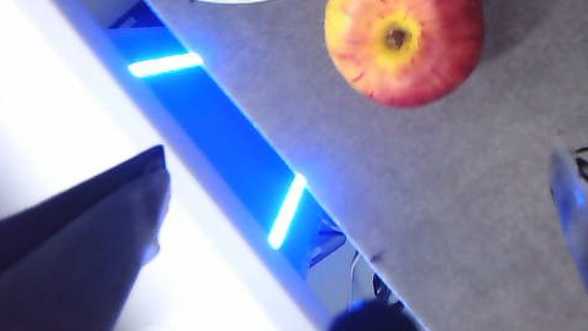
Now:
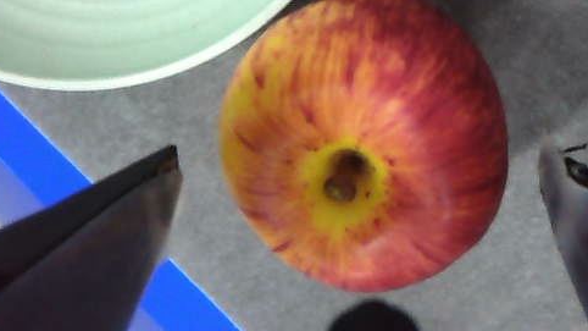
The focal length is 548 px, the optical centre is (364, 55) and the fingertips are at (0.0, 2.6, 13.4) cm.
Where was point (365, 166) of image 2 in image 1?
[406, 33]
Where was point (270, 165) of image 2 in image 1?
[359, 25]
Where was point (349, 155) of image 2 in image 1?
[398, 29]
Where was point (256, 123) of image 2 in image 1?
[353, 1]
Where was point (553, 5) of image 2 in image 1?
out of view
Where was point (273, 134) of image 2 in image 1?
[362, 7]
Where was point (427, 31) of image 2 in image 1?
out of view
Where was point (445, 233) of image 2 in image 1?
[449, 63]
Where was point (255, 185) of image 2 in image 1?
[350, 37]
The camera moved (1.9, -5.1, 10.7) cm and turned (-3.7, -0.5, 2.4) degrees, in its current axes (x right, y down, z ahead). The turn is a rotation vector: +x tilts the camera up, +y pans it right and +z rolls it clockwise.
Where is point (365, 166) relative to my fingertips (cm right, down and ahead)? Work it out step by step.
In image 1: (406, 33)
Lens distortion: small
Corrected for the turn = (406, 33) rotated by (3.7, 0.5, -2.4) degrees = (409, -4)
Disparity in y = -4 - 166 = -170 px
Pixels from centre = -4 - 55 = -59 px
Depth = (focal length * move down - pixels from centre * move ahead) / disparity = (548 * (-5.1) - (-59) * 10.7) / (-170) = (-2794.8 - (-631.3)) / (-170) = -2163.5 / (-170) = 12.7 cm
Right of the camera = (x - centre x) * depth / focal length = (365 - 364) * 12.7 / 548 = 0.0 cm
Down from the camera = (y - centre y) * depth / focal length = (166 - 55) * 12.7 / 548 = 2.6 cm
Offset = (right, down, depth) - fingertips = (0.0, 2.6, 12.7) - (0.0, 2.6, 13.4) = (0.0, 0.0, -0.7) cm
Between the fingers? yes
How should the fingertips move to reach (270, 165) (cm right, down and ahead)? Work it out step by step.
In image 1: (359, 25)
Lens distortion: small
Corrected for the turn = (359, 25) rotated by (3.7, 0.5, -2.4) degrees = (362, -11)
Disparity in y = -11 - 165 = -176 px
Pixels from centre = -11 - 55 = -66 px
Depth = (focal length * move down - pixels from centre * move ahead) / disparity = (548 * (-5.1) - (-66) * 10.7) / (-176) = (-2794.8 - (-706.2)) / (-176) = -2088.6 / (-176) = 11.9 cm
Right of the camera = (x - centre x) * depth / focal length = (270 - 364) * 11.9 / 548 = -2.0 cm
Down from the camera = (y - centre y) * depth / focal length = (165 - 55) * 11.9 / 548 = 2.4 cm
Offset = (right, down, depth) - fingertips = (-2.0, 2.4, 11.9) - (0.0, 2.6, 13.4) = (-2.0, -0.2, -1.5) cm
Between the fingers? maybe
